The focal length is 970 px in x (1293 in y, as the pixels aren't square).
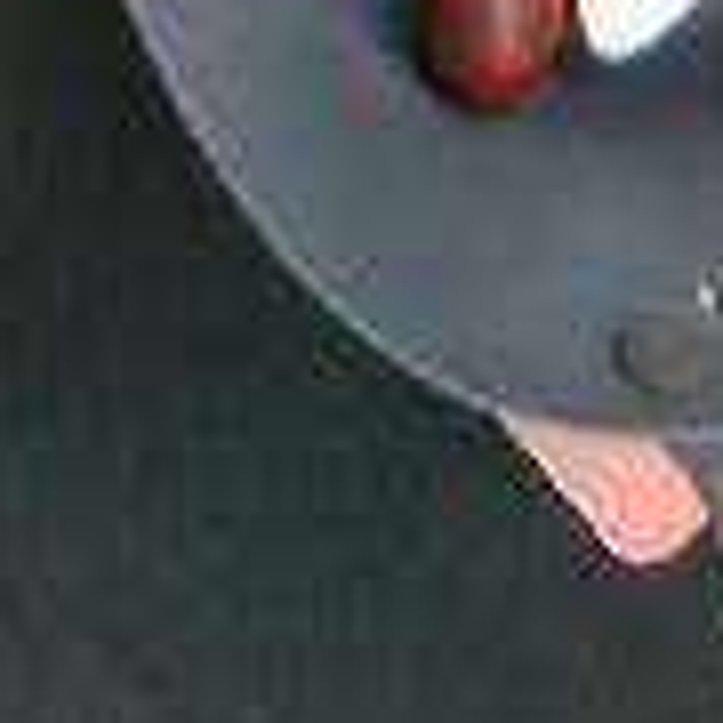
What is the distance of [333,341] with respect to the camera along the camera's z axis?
191 millimetres

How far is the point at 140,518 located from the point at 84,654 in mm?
32

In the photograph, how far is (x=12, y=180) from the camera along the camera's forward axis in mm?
171

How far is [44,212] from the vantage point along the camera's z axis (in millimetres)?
174

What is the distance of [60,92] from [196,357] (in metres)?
0.045

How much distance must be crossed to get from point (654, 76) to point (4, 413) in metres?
0.127

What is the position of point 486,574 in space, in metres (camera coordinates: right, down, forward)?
(0.028, 0.035, 0.218)

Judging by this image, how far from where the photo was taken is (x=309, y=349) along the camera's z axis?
191mm

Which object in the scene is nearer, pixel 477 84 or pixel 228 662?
pixel 477 84

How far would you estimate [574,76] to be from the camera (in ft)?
0.506

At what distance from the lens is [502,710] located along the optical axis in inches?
9.27

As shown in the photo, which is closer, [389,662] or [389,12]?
[389,12]

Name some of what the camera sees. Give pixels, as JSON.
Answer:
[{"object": "grey pan", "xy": [325, 156]}]

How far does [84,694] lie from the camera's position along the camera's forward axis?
22.1 centimetres

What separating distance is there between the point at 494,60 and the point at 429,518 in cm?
8.8

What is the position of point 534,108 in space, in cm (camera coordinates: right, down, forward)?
(2.6, -2.9, 15.0)

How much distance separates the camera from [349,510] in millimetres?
208
